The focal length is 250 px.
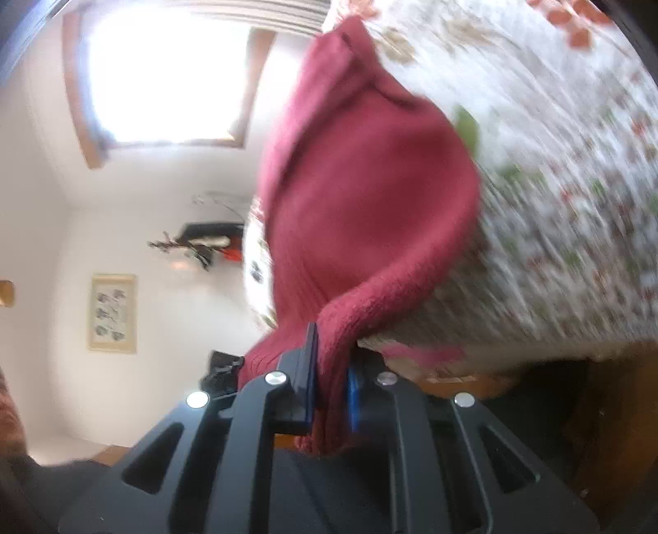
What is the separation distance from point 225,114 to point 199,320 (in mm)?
2168

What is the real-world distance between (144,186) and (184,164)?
606mm

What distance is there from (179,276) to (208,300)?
0.425 metres

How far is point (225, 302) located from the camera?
2.562 m

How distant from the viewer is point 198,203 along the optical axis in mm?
2614

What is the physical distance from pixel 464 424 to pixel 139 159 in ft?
10.345

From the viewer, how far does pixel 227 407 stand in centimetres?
6.7

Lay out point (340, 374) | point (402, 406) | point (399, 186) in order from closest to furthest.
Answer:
point (402, 406), point (340, 374), point (399, 186)

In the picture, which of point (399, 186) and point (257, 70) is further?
point (257, 70)

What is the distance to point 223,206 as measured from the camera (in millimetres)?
2761

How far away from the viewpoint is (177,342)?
2.241 metres

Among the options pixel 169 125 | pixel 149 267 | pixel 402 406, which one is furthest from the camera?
pixel 149 267

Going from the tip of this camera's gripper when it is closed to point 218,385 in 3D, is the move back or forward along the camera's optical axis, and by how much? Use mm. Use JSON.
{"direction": "forward", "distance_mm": 373}

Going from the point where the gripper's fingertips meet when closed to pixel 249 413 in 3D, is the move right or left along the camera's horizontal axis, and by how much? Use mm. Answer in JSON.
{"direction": "left", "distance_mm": 25}

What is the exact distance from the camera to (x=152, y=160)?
204.6cm

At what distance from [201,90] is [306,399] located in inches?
102.94

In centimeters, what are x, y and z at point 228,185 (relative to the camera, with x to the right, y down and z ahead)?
(-128.7, -105.9, 279.8)

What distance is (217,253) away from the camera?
2610mm

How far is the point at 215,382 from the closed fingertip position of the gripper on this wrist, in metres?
0.512

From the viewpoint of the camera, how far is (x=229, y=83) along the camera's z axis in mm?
1655

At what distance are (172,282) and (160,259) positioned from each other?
0.296 meters

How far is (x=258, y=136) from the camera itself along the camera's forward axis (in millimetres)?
2220

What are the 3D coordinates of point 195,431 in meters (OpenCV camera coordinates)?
(-0.038, 0.044, 0.051)

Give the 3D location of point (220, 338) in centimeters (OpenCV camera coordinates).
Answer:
(-121.7, 73.7, 246.5)

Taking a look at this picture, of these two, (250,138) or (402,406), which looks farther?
(250,138)

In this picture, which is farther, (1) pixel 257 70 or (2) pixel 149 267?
(2) pixel 149 267

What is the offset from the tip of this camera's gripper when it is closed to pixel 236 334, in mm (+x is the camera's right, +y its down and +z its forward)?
(-1053, 658, 2422)
